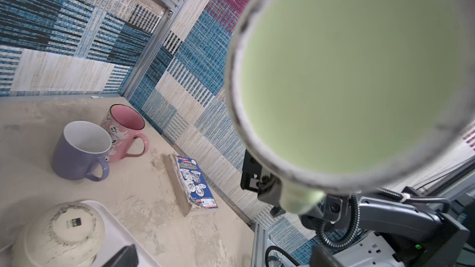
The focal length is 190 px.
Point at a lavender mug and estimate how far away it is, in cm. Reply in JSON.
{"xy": [78, 157], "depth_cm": 35.3}
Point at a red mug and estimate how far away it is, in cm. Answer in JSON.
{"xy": [123, 123], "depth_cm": 48.4}
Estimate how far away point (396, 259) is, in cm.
33.0
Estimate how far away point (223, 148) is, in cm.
72.2
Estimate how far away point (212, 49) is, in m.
0.658
